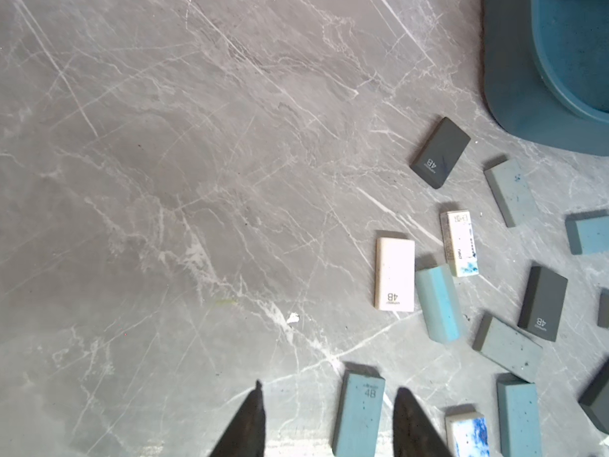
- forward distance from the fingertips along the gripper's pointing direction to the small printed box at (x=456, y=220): 5.6 inches
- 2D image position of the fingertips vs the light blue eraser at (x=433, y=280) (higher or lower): lower
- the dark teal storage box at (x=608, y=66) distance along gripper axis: 10.0 inches
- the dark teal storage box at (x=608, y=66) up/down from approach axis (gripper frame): up by 2.6 inches
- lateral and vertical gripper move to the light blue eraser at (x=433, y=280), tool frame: right by 2.6 inches / down by 1.8 inches
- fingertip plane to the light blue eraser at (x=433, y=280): 4.5 inches
